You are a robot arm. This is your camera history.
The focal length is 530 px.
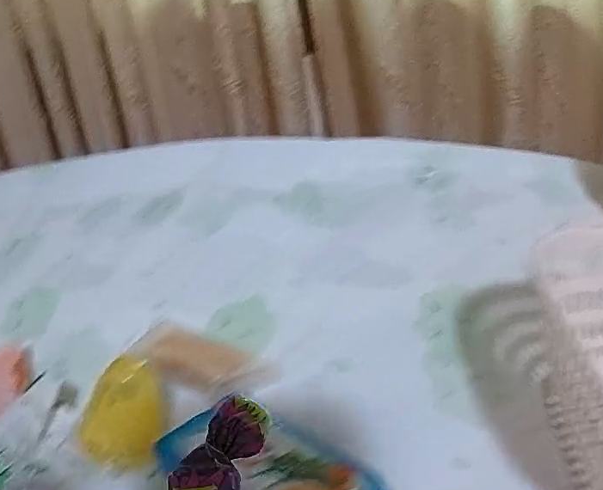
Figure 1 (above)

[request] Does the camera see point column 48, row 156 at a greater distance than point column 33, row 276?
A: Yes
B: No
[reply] A: Yes
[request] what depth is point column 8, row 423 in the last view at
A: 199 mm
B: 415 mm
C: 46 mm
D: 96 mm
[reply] A: 199 mm
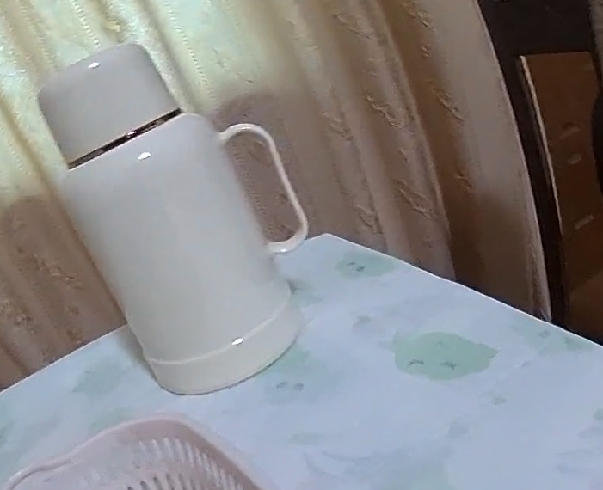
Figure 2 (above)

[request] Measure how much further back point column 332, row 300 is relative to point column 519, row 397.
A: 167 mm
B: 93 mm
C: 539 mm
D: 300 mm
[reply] A: 167 mm
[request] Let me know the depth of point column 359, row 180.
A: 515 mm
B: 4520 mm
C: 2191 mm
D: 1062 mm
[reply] D: 1062 mm
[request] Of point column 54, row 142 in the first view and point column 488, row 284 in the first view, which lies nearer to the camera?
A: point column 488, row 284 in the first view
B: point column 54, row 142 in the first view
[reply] A: point column 488, row 284 in the first view
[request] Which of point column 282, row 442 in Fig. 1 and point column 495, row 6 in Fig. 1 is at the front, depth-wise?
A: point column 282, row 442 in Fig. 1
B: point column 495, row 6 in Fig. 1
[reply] A: point column 282, row 442 in Fig. 1
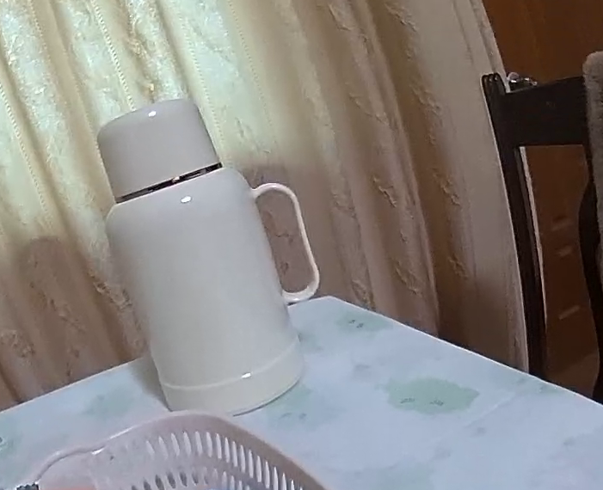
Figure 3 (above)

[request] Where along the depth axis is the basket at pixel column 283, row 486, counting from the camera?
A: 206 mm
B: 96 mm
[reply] A: 206 mm
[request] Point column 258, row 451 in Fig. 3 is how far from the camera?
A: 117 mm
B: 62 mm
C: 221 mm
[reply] C: 221 mm
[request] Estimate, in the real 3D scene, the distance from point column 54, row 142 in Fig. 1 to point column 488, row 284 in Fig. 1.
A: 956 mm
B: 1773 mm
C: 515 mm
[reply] A: 956 mm
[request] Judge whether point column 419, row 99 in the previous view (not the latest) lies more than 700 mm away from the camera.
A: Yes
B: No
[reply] A: Yes
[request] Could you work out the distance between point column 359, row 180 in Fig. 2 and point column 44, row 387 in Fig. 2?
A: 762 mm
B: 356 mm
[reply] A: 762 mm
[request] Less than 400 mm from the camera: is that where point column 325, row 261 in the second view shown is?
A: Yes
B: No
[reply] B: No
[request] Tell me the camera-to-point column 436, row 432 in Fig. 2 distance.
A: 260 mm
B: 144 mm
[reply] A: 260 mm
